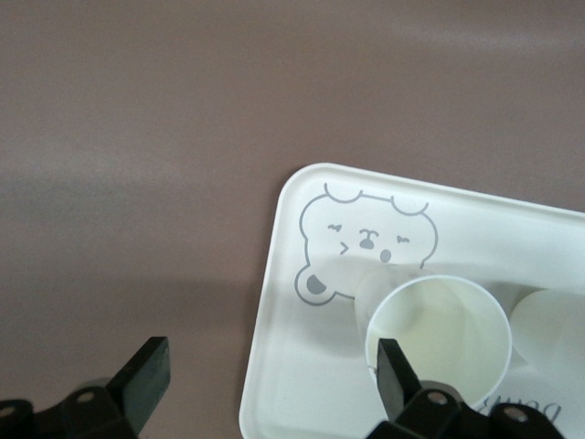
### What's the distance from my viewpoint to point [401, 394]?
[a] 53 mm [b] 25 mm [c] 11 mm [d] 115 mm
[d] 115 mm

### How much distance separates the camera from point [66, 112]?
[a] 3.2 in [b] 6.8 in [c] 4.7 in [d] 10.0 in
[d] 10.0 in

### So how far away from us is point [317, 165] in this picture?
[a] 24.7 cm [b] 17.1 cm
[a] 24.7 cm

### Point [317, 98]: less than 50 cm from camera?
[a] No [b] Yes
[b] Yes

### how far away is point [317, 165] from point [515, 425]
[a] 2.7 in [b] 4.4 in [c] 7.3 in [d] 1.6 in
[c] 7.3 in

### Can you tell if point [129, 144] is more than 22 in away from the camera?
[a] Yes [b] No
[b] No

